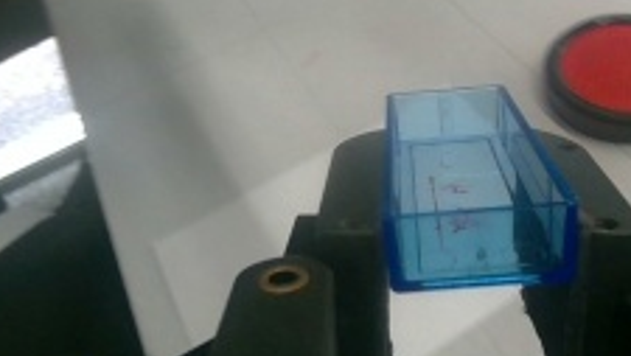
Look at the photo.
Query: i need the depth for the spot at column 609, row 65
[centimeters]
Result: 24.7 cm
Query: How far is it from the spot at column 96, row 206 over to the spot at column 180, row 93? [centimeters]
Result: 6.8 cm
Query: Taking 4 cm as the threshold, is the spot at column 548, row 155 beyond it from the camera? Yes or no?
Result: yes
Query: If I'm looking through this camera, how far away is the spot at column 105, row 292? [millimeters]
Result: 260 mm
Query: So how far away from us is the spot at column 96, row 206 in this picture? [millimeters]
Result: 301 mm
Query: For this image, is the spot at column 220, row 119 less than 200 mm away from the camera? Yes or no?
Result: no
